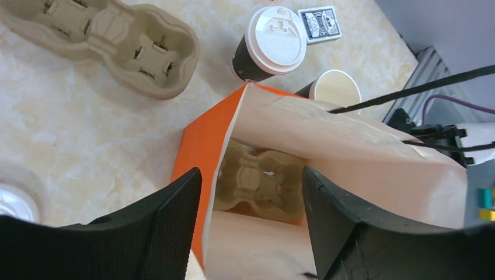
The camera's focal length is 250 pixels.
The bag at column 401, row 175 is located 19.7 centimeters from the end effector's fingertips.
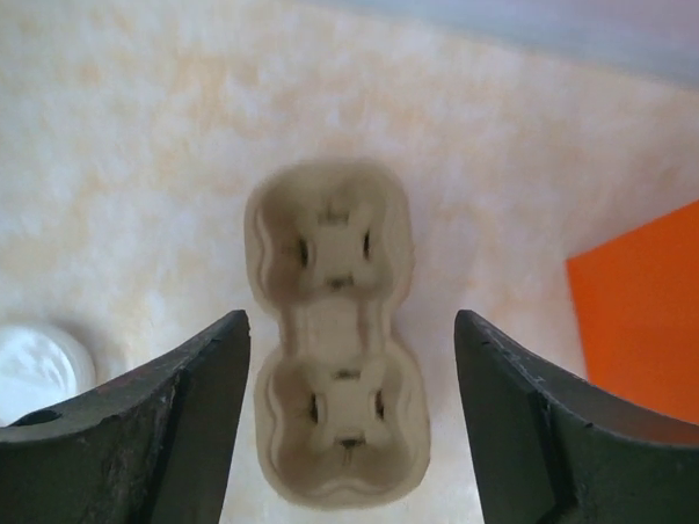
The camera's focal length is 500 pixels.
The white lid at column 26, row 370 is located 34.6 centimeters from the end effector's fingertips.
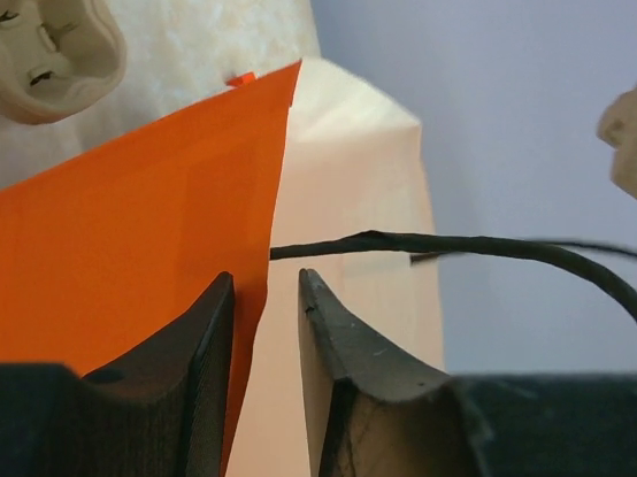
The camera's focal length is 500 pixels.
The orange bag at column 109, row 236 is located 9.3 centimeters from the end effector's fingertips.
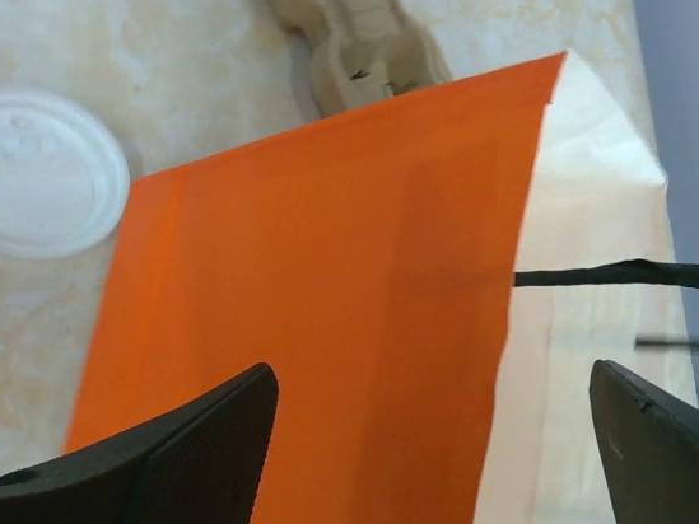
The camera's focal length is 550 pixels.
The white lid at column 24, row 165 is located 29.6 centimeters from the end effector's fingertips.
